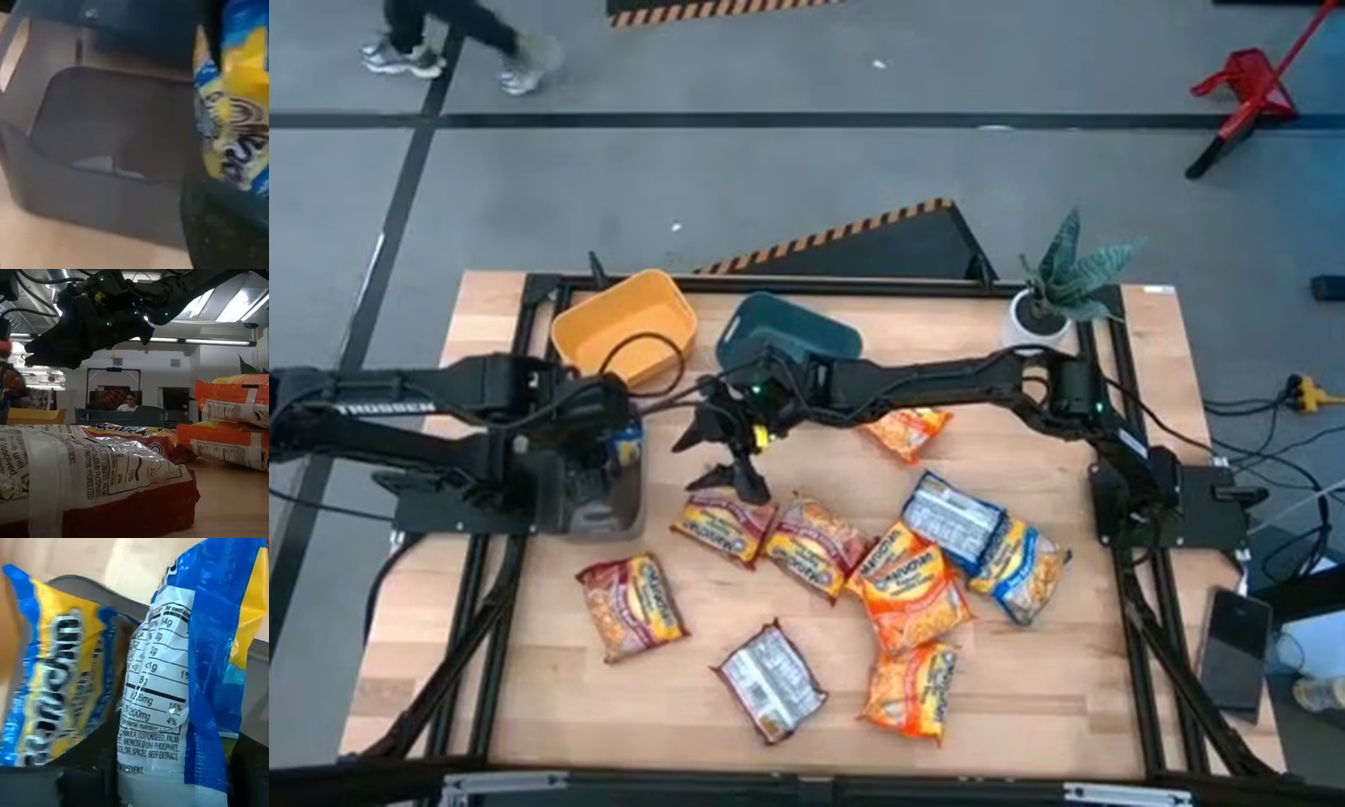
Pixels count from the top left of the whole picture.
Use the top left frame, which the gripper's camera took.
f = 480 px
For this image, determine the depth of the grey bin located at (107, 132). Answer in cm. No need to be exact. About 31 centimeters from the camera.
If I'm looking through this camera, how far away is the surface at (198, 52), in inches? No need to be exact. Looks like 8 inches.
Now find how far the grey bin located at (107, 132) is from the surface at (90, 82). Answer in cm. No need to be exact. ~5 centimeters
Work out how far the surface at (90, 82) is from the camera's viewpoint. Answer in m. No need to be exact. I'd say 0.34 meters.
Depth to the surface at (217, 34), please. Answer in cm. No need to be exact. Close to 20 centimeters.
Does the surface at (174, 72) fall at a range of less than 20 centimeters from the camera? no
